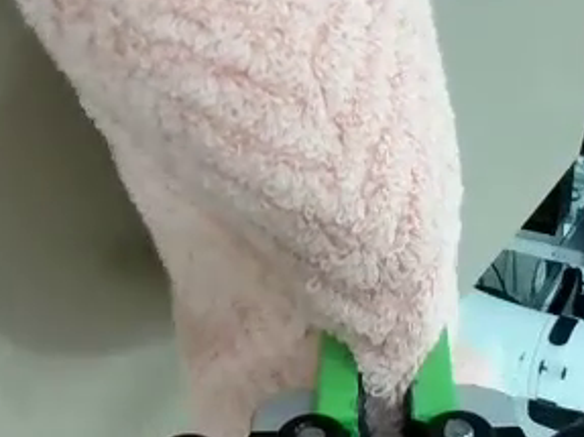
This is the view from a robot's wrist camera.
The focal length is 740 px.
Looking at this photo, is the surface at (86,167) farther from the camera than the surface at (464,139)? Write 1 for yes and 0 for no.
0
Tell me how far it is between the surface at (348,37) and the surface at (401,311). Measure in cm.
4.6
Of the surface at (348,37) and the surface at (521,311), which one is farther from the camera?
surface at (521,311)
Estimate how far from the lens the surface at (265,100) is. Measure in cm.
10.8
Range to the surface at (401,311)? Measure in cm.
12.2
